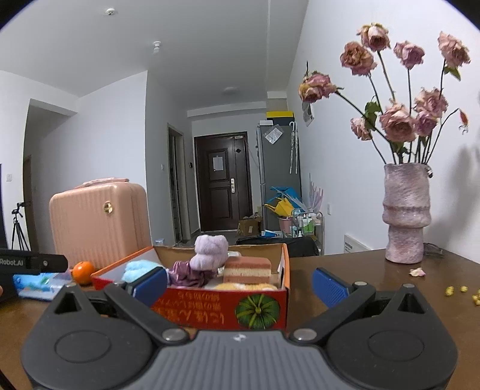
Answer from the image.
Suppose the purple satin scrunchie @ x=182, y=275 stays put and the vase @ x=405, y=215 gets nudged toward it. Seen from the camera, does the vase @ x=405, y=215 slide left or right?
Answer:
left
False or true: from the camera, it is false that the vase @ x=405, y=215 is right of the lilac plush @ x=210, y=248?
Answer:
false
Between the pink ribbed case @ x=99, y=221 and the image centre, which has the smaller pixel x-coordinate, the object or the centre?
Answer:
the object
